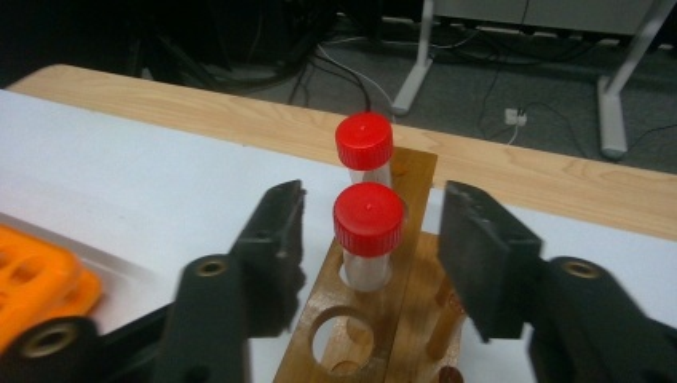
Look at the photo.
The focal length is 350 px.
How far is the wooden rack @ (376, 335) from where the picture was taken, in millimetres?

121 mm

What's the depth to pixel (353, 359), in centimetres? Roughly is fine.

18 cm

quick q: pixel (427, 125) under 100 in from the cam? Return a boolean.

True

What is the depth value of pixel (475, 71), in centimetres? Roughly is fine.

157 cm

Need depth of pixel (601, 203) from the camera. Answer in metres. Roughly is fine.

0.28 m

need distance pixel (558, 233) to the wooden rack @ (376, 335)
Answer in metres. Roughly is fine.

0.19 m

